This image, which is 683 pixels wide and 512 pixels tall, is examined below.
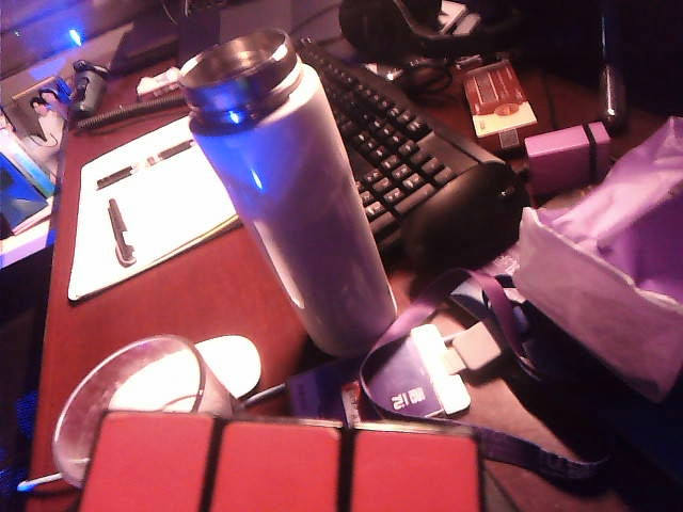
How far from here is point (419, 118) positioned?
0.443 metres

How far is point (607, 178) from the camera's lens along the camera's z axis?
0.259 meters

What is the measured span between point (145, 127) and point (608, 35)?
1.979 feet

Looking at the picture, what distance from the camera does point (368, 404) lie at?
29.4 cm

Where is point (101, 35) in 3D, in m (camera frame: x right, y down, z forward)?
(-0.585, -0.521, 1.160)

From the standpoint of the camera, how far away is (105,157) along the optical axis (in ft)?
2.227

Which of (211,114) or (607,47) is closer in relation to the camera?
(211,114)

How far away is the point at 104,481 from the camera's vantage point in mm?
70

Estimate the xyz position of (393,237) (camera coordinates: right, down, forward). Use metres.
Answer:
(0.035, -0.013, 0.371)

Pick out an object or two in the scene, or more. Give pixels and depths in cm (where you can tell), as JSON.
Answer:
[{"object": "glass cup", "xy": [128, 401]}, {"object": "keyboard", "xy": [406, 139], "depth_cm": 43.4}]

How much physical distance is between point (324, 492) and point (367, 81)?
0.517m

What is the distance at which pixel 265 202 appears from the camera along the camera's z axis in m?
0.235

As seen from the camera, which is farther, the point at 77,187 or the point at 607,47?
the point at 77,187

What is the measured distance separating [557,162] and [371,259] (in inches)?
6.82

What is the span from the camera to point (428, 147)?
1.358 ft

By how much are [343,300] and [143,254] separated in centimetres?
27.7

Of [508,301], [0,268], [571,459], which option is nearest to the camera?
[571,459]

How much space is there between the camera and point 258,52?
0.726 feet
